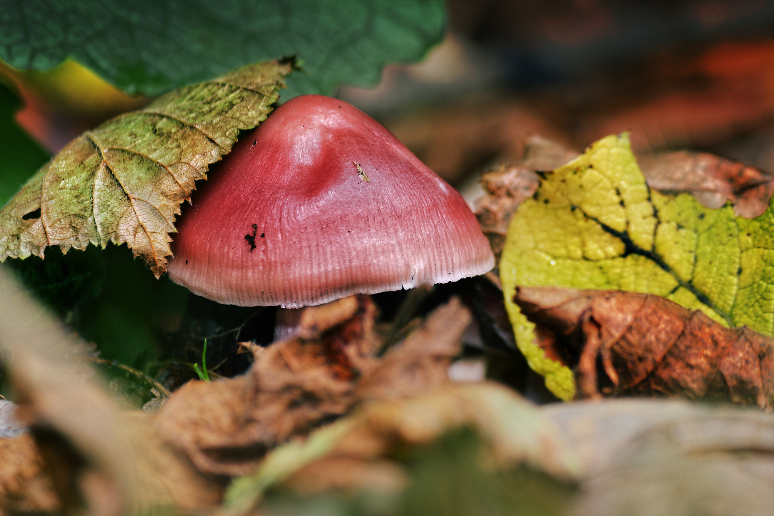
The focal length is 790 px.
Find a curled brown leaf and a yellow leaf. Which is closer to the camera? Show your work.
Curled brown leaf: pixel (306, 383), depth ≈ 8.4 cm
Yellow leaf: pixel (635, 249), depth ≈ 11.1 cm
Comparison: 8.4 < 11.1
Answer: curled brown leaf
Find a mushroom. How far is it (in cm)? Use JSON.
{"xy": [322, 216], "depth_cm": 10.2}
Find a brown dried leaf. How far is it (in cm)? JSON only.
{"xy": [403, 435], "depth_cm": 7.1}
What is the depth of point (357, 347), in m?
0.09
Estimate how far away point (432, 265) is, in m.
0.10
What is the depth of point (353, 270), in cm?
10.0
